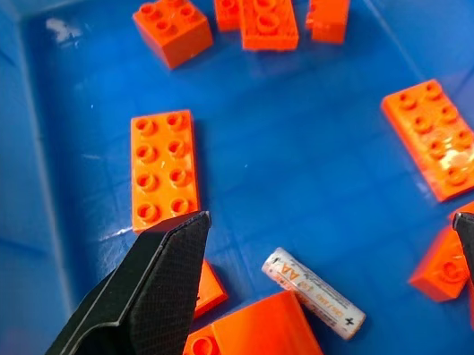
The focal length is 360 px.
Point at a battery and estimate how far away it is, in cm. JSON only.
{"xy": [313, 293], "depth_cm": 14.3}
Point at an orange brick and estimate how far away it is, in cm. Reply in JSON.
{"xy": [265, 347], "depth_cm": 12.2}
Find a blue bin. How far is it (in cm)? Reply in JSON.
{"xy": [293, 187], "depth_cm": 17.2}
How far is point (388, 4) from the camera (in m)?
0.211
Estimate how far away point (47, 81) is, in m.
0.193
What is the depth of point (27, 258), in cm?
13.7
